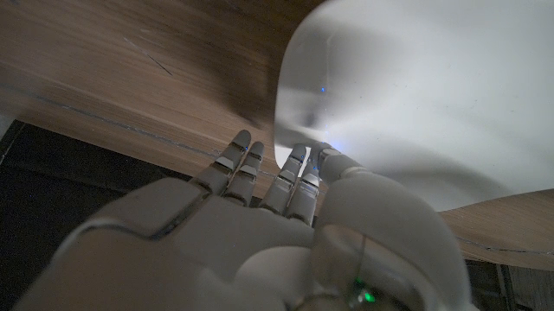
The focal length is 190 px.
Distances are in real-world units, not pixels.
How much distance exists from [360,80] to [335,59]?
19mm

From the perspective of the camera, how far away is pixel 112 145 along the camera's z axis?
19.31 inches

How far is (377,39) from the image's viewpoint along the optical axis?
86 mm

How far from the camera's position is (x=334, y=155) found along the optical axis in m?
0.112

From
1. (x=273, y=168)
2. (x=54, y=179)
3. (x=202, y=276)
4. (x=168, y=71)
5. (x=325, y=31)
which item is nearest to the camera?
(x=202, y=276)

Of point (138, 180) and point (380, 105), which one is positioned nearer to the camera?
point (380, 105)

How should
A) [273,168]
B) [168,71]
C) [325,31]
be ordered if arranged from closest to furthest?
1. [325,31]
2. [168,71]
3. [273,168]

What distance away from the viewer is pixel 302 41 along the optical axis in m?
0.094

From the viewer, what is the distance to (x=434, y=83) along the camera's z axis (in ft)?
0.321

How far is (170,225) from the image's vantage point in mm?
62

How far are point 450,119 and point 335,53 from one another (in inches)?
3.18

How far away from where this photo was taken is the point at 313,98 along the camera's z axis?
12.0 cm

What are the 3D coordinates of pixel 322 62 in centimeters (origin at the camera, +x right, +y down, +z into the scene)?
(2.2, -4.8, 10.0)

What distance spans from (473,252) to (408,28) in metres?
0.572

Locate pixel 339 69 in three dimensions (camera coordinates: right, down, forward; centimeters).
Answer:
(3.1, -4.5, 10.1)

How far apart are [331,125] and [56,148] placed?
76.3cm

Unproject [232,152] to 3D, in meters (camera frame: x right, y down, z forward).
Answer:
(-0.033, -0.006, 0.132)

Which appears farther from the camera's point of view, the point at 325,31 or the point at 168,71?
the point at 168,71

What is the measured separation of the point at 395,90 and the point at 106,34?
20.1cm

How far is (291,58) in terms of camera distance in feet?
0.336

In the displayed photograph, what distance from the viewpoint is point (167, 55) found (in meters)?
0.144

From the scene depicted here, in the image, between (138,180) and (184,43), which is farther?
(138,180)

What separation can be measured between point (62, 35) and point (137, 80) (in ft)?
0.175
